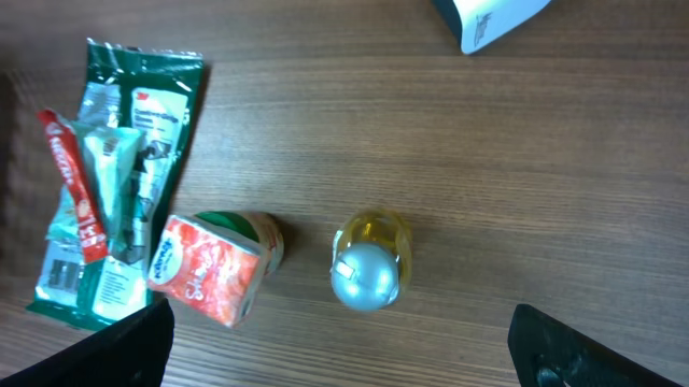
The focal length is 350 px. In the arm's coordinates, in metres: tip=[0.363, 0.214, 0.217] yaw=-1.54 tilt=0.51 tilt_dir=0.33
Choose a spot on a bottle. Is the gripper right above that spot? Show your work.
Bottle: pixel (371, 243)
Spot straight below the gripper: (363, 278)
Offset right in the image ≈ 0.002 m
Offset up in the image ≈ 0.015 m
Image right, in the arm's axes = (cos(yaw), sin(yaw)) = (cos(-1.54), sin(-1.54)) = (0.031, -1.000)
Image up, in the arm's axes = (-sin(yaw), cos(yaw)) = (1.000, 0.031)
Move = offset right × image right + offset up × image up = 0.002 × (0.031, -1.000) + 0.015 × (1.000, 0.031) = (0.015, -0.002) m
New position = tip + move = (0.363, 0.214) + (0.015, -0.002) = (0.378, 0.212) m
Distance to move = √(0.015² + (-0.002)²) = 0.015 m
Lined up (within 0.02 m)? 0.015 < 0.02, so yes
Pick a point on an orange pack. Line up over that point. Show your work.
Orange pack: pixel (209, 262)
Spot straight below the gripper: (363, 278)
Offset right in the image ≈ -0.108 m
Offset up in the image ≈ -0.005 m (as if seen from straight overhead; perspective puts the point's pixel above the landing spot)
Image right, in the arm's axes = (cos(yaw), sin(yaw)) = (cos(-1.54), sin(-1.54)) = (0.031, -1.000)
Image up, in the arm's axes = (-sin(yaw), cos(yaw)) = (1.000, 0.031)
Move = offset right × image right + offset up × image up = -0.108 × (0.031, -1.000) + (-0.005) × (1.000, 0.031) = (-0.008, 0.108) m
New position = tip + move = (0.363, 0.214) + (-0.008, 0.108) = (0.355, 0.322) m
Distance to move = √((-0.008)² + 0.108²) = 0.108 m
Already lined up (within 0.02 m)? 0.108 ≥ 0.02, so no
